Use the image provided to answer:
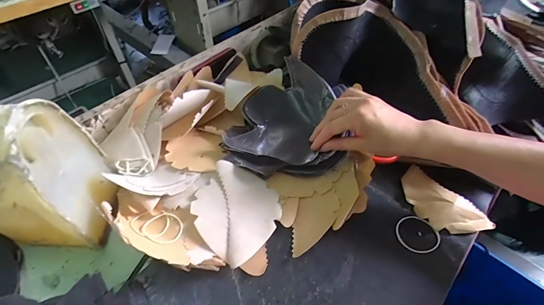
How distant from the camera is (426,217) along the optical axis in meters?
0.416

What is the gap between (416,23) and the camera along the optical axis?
0.478 metres

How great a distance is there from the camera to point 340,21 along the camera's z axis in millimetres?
437

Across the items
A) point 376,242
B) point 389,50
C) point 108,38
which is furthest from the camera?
point 108,38

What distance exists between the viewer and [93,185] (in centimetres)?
41.0

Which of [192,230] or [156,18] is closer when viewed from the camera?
[192,230]

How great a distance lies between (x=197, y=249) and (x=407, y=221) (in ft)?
0.944

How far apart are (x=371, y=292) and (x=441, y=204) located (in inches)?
6.56

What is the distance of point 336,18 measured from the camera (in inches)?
16.88

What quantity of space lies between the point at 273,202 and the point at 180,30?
1476 millimetres

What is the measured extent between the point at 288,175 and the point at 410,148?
168 millimetres

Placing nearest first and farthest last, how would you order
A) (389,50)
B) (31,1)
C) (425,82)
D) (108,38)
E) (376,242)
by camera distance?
(376,242) → (425,82) → (389,50) → (31,1) → (108,38)

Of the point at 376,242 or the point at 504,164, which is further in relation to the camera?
the point at 376,242

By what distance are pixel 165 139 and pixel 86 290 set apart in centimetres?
25.2

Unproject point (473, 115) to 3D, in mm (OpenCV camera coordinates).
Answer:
(296, -55, 434)

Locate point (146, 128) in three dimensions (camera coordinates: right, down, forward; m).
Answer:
(-0.194, -0.037, 0.458)

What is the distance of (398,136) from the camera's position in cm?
36.4

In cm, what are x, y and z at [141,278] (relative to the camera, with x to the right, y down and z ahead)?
(-15.6, 15.2, 35.5)

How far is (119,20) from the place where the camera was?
170.0cm

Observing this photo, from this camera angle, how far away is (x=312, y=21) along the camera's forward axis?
1.445 ft

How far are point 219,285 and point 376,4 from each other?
49.0 cm

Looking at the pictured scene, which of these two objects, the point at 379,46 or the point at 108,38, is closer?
the point at 379,46

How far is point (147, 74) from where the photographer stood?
1764mm
